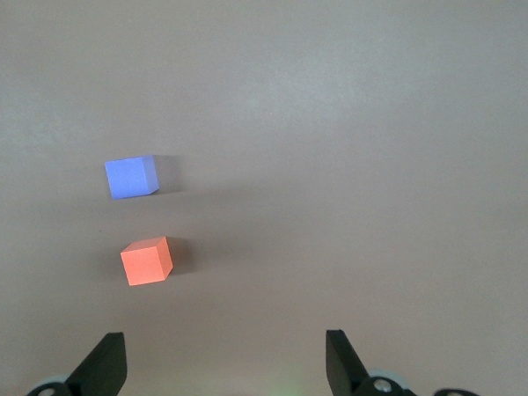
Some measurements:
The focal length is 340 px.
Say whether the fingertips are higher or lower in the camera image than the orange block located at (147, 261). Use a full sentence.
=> In the camera image, the fingertips appear lower than the orange block located at (147, 261).
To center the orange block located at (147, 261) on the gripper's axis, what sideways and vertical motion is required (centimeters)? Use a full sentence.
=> To line the gripper up with the orange block located at (147, 261) in its own frame, it should move 15.2 centimeters to the left and 6.7 centimeters down.
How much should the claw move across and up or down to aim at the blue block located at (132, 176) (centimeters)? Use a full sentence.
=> To line the gripper up with the blue block located at (132, 176), it should move 16.5 centimeters to the left and 7.3 centimeters up.
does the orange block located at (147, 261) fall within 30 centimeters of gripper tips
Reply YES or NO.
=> NO.
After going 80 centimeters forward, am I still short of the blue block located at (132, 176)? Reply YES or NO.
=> NO.
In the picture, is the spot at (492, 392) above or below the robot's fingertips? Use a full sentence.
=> In the picture, the spot at (492, 392) is below the robot's fingertips.
